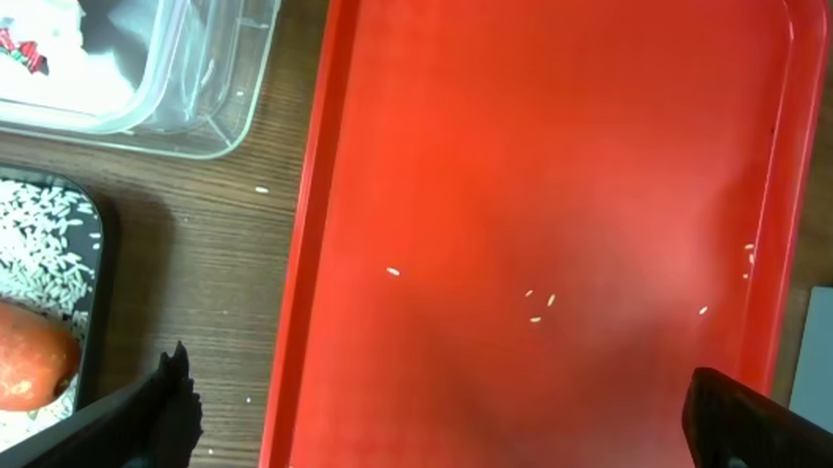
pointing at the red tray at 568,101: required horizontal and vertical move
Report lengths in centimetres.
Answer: 7.2 to the right / 0.2 up
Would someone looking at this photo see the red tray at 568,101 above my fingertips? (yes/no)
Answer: Yes.
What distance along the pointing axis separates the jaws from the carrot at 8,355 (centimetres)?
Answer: 9.2
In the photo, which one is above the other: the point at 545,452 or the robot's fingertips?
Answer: The robot's fingertips.
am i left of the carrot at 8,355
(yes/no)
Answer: No.
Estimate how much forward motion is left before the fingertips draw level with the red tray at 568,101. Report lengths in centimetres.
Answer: 21.8
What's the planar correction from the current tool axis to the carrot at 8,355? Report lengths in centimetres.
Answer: 18.0 to the left / 7.4 down
